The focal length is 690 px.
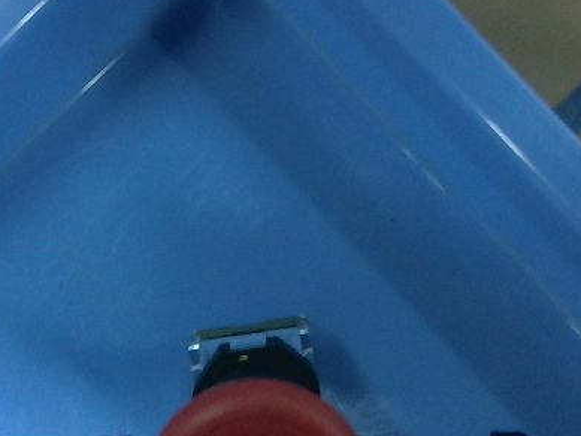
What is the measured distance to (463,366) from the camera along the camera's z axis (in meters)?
0.196

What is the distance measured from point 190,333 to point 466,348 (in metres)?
0.077

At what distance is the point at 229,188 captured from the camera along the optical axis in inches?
7.54

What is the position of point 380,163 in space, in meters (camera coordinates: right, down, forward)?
(0.025, -0.015, 0.193)

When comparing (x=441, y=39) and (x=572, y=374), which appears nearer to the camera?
(x=441, y=39)

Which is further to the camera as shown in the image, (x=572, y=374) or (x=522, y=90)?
(x=572, y=374)

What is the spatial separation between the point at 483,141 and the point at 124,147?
0.096 metres

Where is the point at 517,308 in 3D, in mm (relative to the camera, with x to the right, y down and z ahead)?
(63, 25, 196)

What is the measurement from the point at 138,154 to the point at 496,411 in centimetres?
12.3

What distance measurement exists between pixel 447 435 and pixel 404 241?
0.184 ft

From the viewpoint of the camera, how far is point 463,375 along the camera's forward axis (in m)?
0.196

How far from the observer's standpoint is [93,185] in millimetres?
191

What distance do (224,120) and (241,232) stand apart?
31mm

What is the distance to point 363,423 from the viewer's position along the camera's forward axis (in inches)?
7.74

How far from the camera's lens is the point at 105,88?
19.0cm

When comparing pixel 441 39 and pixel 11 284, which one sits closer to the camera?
pixel 441 39

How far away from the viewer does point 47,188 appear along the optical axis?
19.1 centimetres

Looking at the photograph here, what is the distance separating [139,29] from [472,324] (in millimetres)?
123

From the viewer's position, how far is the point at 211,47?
7.47 inches

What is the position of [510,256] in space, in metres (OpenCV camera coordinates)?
(0.061, 0.011, 0.195)

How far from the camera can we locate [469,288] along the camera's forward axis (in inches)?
7.70
